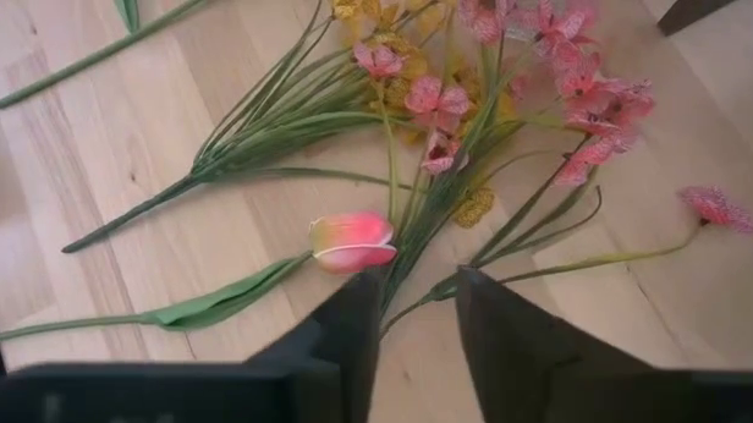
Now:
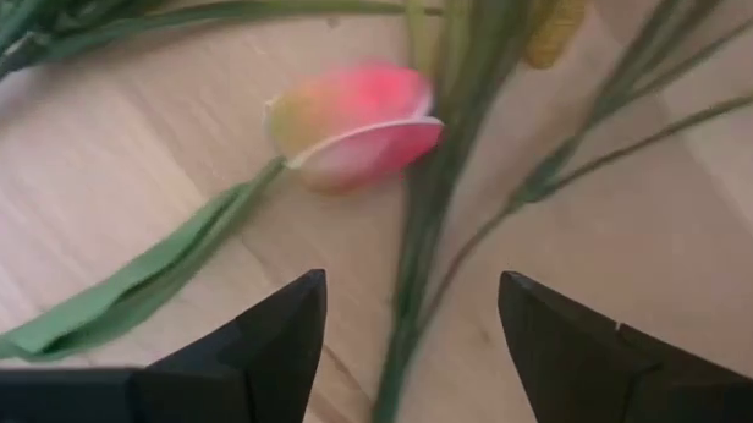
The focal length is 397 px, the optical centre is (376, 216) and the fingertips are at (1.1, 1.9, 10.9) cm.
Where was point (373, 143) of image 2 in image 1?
[357, 253]
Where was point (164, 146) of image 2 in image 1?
[258, 232]
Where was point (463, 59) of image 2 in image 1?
[418, 215]
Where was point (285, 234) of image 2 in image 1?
[306, 289]
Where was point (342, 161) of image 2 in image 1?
[340, 259]
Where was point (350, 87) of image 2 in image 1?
[353, 222]
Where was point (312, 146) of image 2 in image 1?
[327, 248]
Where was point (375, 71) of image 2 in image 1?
[367, 216]
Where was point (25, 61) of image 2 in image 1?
[208, 180]
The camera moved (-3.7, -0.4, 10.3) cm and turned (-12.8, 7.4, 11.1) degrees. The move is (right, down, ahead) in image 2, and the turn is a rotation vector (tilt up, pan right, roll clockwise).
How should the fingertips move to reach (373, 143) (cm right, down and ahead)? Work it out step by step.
Match in image 1: (357, 253)
Lens distortion: small
With the camera's turn undone = (357, 253) rotated by (12.8, -7.4, -11.1) degrees = (304, 172)
Shift in x = 304 - 373 = -69 px
Pixels from centre = 304 - 376 = -72 px
Depth = (focal length * move right - pixels from centre * move ahead) / shift = (397 * (-3.7) - (-72) * 10.3) / (-69) = (-1468.9 - (-741.6)) / (-69) = -727.3 / (-69) = 10.5 cm
Right of the camera = (x - centre x) * depth / focal length = (373 - 376) * 10.5 / 397 = -0.1 cm
Down from the camera = (y - centre y) * depth / focal length = (143 - 216) * 10.5 / 397 = -1.9 cm
From the fingertips = (right, down, depth) - fingertips = (-0.1, -1.9, 10.5) - (1.1, 1.9, 10.9) = (-1.2, -3.8, -0.4) cm
Would the fingertips close on that exact spot? no
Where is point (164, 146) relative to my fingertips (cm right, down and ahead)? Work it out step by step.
Match in image 1: (258, 232)
Lens distortion: small
With the camera's turn undone = (258, 232) rotated by (12.8, -7.4, -11.1) degrees = (195, 171)
Shift in x = 195 - 164 = 31 px
Pixels from centre = 195 - 376 = -181 px
Depth = (focal length * move right - pixels from centre * move ahead) / shift = (397 * (-3.7) - (-181) * 10.3) / 31 = (-1468.9 - (-1864.3)) / 31 = 395.4 / 31 = 12.8 cm
Right of the camera = (x - centre x) * depth / focal length = (164 - 376) * 12.8 / 397 = -6.8 cm
Down from the camera = (y - centre y) * depth / focal length = (146 - 216) * 12.8 / 397 = -2.3 cm
From the fingertips = (right, down, depth) - fingertips = (-6.8, -2.3, 12.8) - (1.1, 1.9, 10.9) = (-7.9, -4.2, 1.9) cm
Would the fingertips close on that exact spot? no
